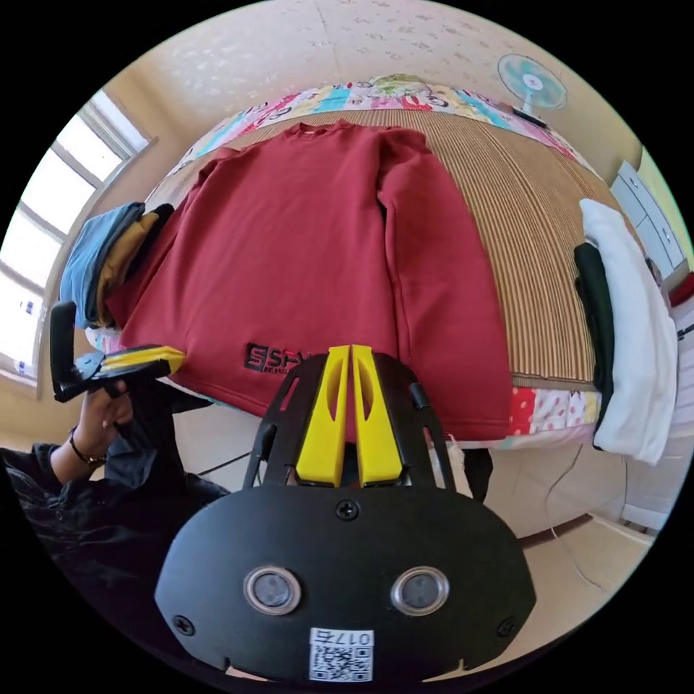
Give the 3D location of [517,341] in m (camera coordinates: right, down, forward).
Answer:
(0.220, -0.018, 0.209)

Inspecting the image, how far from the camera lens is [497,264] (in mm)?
228

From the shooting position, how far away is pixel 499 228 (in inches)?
9.46

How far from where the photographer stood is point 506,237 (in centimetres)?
23.5

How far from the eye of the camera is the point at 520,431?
19.7 centimetres

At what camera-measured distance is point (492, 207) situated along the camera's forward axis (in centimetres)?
24.8

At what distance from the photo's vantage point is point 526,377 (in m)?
0.200

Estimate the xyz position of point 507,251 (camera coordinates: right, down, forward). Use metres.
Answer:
(0.245, -0.160, 0.231)

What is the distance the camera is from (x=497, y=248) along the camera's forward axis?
234 millimetres

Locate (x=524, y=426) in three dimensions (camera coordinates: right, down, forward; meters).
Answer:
(0.231, 0.093, 0.196)

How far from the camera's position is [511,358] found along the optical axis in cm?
20.6

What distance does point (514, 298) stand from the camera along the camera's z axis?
8.61 inches
